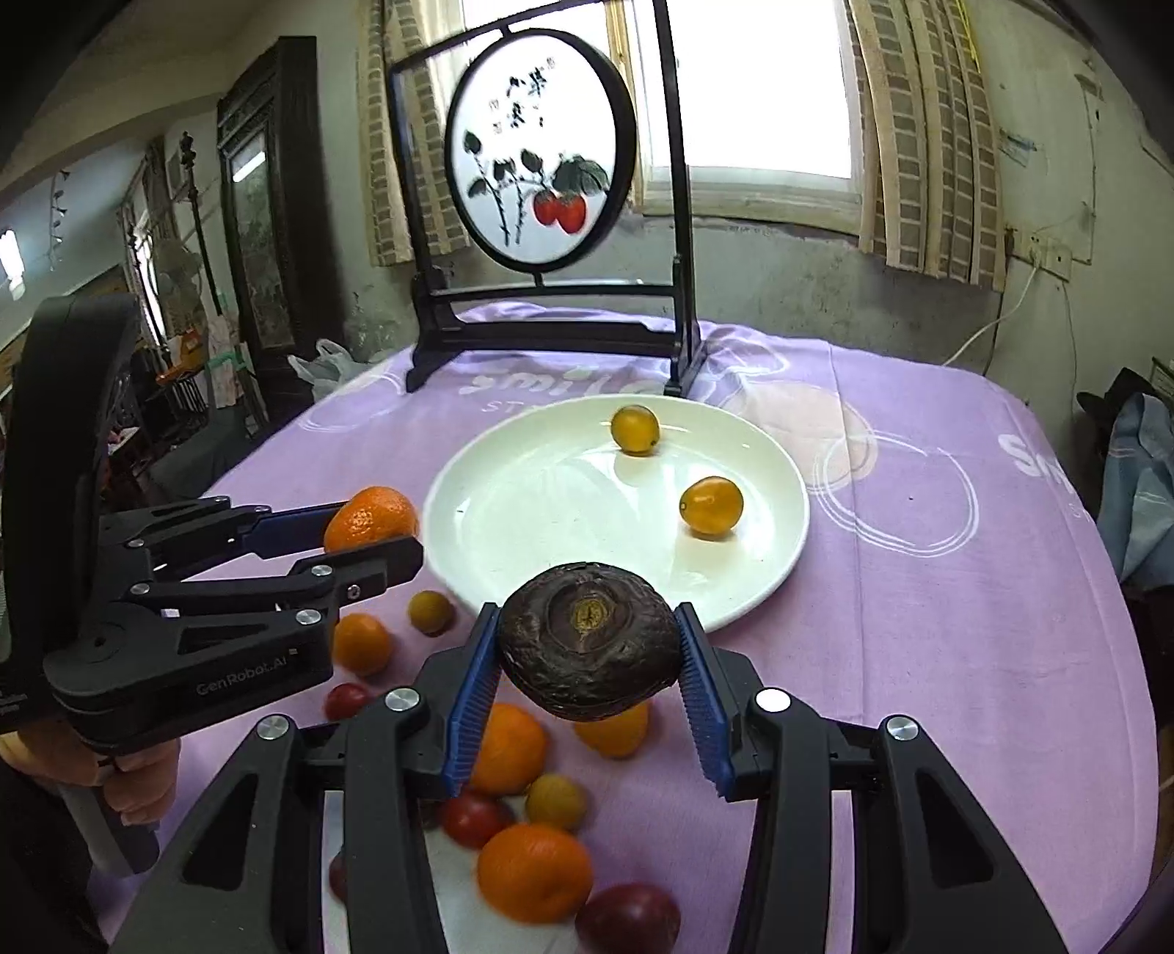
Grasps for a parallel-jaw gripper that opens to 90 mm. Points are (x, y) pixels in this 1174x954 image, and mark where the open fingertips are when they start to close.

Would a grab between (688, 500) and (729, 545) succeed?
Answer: Yes

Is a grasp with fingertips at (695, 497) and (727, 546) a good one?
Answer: Yes

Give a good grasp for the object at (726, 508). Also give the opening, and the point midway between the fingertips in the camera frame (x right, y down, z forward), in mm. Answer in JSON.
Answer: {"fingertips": [[677, 487], [757, 553]], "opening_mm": 79, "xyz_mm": [81, 12, 286]}

